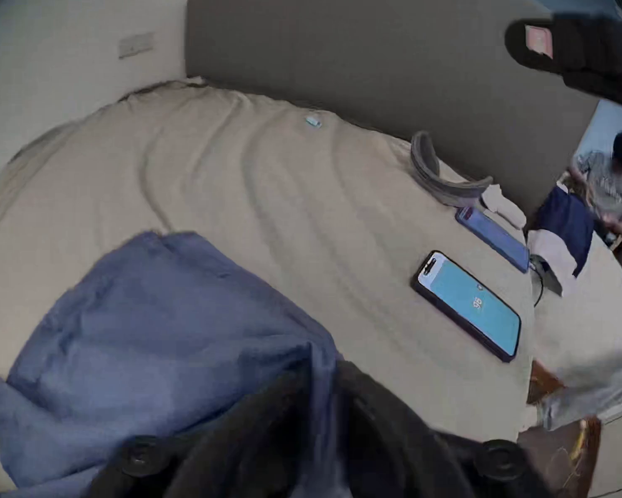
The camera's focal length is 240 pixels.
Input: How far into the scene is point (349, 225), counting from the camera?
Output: About 11.5 inches.
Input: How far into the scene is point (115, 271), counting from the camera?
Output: About 7.4 inches.
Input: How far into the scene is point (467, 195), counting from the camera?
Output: About 13.8 inches.
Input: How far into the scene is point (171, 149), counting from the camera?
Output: About 14.8 inches.
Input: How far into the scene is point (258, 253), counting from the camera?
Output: About 9.5 inches.
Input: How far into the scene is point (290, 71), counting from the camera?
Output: About 23.5 inches.
